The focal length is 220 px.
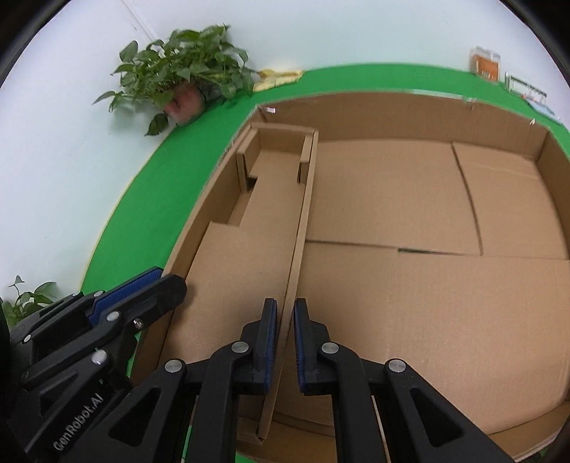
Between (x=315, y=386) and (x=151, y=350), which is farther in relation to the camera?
(x=151, y=350)

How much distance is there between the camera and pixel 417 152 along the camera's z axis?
0.228m

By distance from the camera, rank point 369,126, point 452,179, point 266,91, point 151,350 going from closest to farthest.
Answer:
point 151,350
point 452,179
point 369,126
point 266,91

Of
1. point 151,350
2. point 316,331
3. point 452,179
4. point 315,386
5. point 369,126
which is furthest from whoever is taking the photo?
point 369,126

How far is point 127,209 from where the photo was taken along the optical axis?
476 mm

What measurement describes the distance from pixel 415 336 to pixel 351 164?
0.670 ft

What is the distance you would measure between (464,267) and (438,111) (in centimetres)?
19.1

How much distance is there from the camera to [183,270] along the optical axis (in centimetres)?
15.4

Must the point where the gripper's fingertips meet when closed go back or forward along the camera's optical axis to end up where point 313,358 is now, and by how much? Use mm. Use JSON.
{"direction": "back", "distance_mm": 52}

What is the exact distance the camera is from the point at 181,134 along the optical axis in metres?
0.580

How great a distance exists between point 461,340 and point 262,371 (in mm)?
173

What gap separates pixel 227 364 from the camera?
0.069 metres

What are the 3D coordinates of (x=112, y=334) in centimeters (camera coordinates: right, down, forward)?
(-10.4, 5.2, 9.2)

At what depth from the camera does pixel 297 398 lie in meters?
0.134

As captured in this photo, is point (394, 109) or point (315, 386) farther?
point (394, 109)

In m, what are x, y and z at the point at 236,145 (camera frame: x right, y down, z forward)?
(-0.051, -0.105, 0.206)

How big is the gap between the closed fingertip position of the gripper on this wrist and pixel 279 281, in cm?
2.9

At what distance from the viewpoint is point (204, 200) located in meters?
0.172

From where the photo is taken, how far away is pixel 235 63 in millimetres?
489

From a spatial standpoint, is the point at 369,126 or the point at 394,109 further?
the point at 369,126

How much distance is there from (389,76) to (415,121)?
33.8 centimetres

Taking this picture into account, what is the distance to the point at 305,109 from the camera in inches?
9.52

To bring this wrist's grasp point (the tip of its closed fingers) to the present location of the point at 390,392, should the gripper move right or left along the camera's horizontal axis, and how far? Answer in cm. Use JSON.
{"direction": "right", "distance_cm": 3.6}

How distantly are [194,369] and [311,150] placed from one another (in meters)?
0.203

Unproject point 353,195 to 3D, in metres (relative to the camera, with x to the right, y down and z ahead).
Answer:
(0.074, -0.055, 0.227)

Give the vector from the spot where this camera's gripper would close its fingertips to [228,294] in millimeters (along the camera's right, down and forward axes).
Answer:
(-42, -2, 22)

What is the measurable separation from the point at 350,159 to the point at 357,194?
0.059 metres
